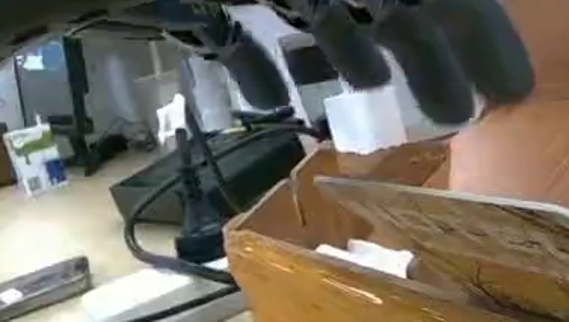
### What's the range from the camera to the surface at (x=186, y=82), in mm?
1163

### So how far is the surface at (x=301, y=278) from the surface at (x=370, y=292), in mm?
33

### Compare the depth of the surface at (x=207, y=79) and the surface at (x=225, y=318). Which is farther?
surface at (x=207, y=79)

